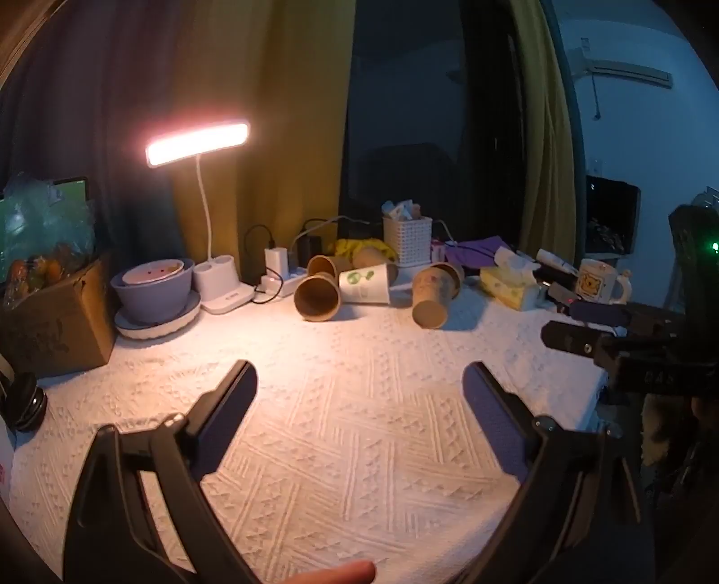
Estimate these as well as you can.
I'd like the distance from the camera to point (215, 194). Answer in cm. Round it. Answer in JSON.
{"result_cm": 43}
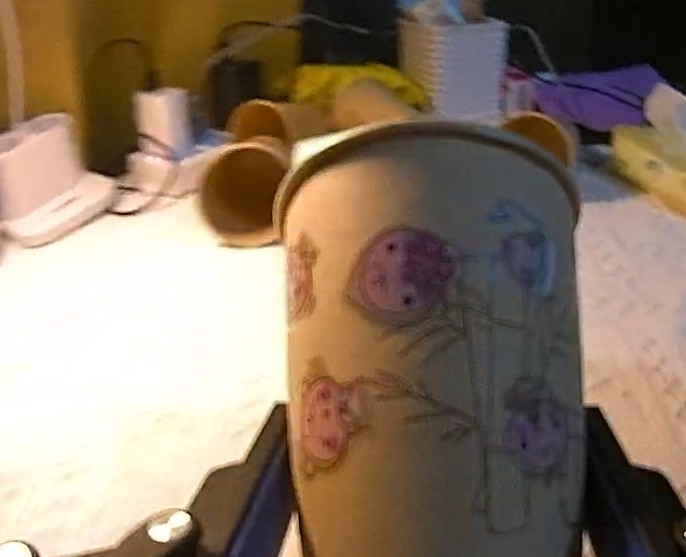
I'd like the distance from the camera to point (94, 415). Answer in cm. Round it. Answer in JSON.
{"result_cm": 26}
